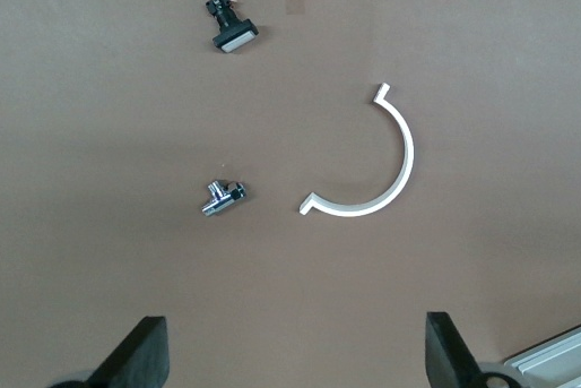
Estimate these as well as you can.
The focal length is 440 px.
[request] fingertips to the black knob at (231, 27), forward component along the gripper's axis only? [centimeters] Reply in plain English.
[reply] The remaining forward travel before the fingers are even with the black knob at (231, 27) is 36.5 cm.
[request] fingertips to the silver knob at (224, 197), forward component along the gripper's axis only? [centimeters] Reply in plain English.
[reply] The remaining forward travel before the fingers are even with the silver knob at (224, 197) is 38.9 cm.
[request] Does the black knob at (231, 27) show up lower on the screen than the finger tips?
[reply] No.
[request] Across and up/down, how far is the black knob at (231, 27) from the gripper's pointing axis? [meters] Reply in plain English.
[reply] The sideways and vertical offset from the gripper's axis to the black knob at (231, 27) is 0.102 m to the left and 0.184 m up.
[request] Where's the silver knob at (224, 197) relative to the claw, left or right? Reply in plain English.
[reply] To reach the silver knob at (224, 197), the hand has to go left.
